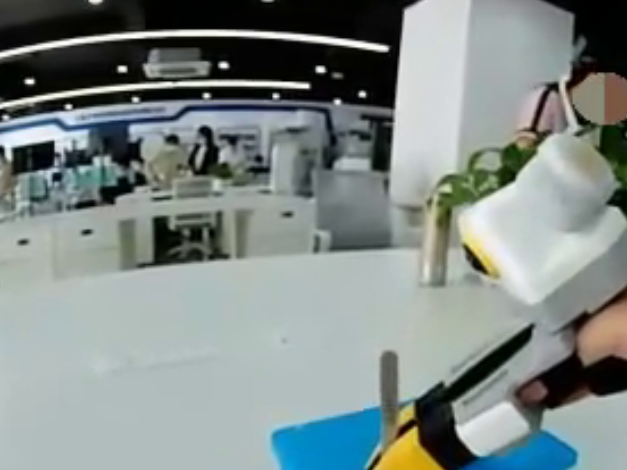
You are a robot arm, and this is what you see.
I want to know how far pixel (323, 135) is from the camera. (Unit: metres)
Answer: Close to 5.31 m.
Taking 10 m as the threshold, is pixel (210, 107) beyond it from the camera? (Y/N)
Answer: N
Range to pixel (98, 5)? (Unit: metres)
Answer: Roughly 3.72 m from the viewpoint.
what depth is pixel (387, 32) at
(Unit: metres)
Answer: 4.56 m.
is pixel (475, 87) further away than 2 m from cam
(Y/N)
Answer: Y
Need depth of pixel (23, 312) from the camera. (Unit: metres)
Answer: Estimated at 0.78 m.
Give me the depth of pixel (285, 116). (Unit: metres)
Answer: Depth: 5.32 m.
